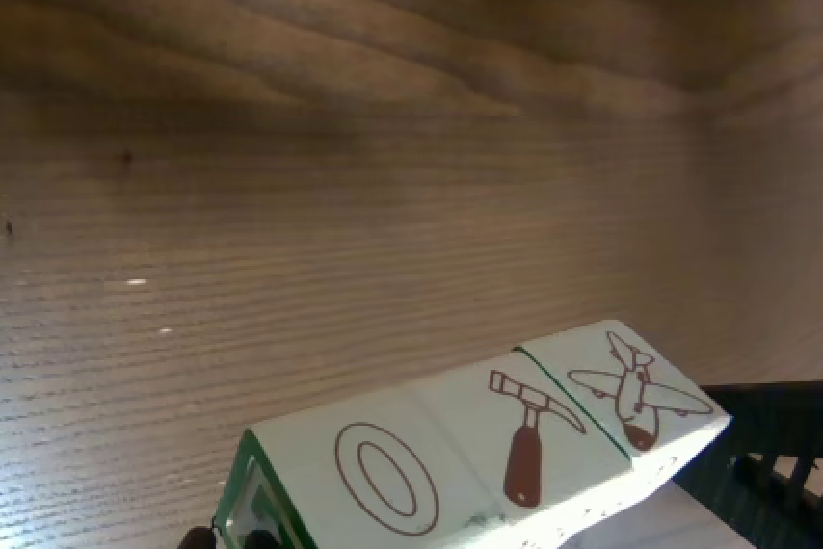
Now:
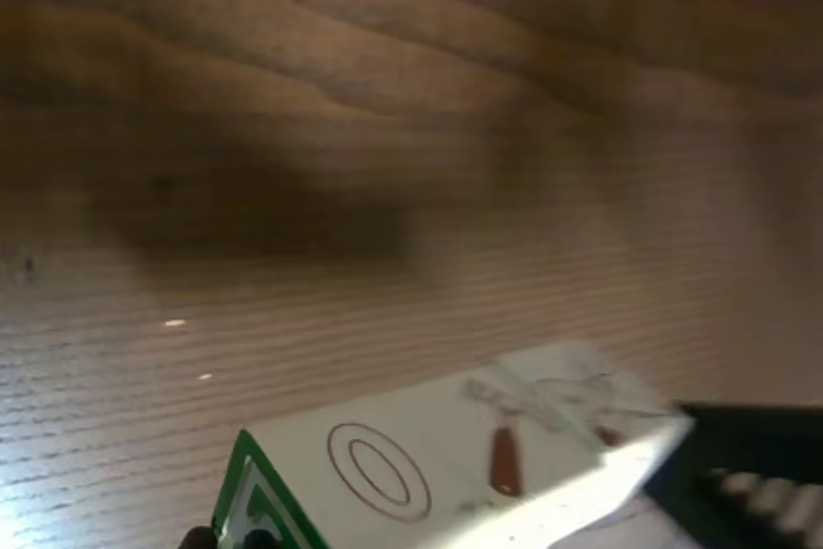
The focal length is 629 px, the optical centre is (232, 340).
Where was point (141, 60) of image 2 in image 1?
[104, 53]
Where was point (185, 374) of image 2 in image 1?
[148, 328]
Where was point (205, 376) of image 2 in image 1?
[165, 330]
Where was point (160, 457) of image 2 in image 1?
[127, 402]
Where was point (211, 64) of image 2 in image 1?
[164, 57]
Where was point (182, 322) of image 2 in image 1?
[143, 281]
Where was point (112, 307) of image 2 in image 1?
[82, 266]
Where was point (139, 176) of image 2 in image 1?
[104, 152]
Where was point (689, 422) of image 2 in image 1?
moved
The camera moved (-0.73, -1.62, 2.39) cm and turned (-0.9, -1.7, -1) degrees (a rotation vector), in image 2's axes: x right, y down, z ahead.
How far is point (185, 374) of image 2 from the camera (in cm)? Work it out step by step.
Match in image 1: (148, 328)
Lens distortion: small
Corrected for the turn = (148, 328) rotated by (0.9, 1.7, 1) degrees = (167, 317)
Parallax in y = 317 - 374 = -57 px
Pixels from centre = 317 - 340 = -23 px
Depth = (focal length × move down - pixels from centre × move ahead) / parallax = (629 × (-1.62) - (-23) × 2.39) / (-57) = (-1018.98 - (-54.97)) / (-57) = -964.01 / (-57) = 16.9 cm
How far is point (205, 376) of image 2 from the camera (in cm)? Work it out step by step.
Match in image 1: (165, 330)
Lens distortion: small
Corrected for the turn = (165, 330) rotated by (0.9, 1.7, 1) degrees = (184, 319)
Parallax in y = 319 - 376 = -57 px
Pixels from centre = 319 - 340 = -21 px
Depth = (focal length × move down - pixels from centre × move ahead) / parallax = (629 × (-1.62) - (-21) × 2.39) / (-57) = (-1018.98 - (-50.19)) / (-57) = -968.79 / (-57) = 17.0 cm
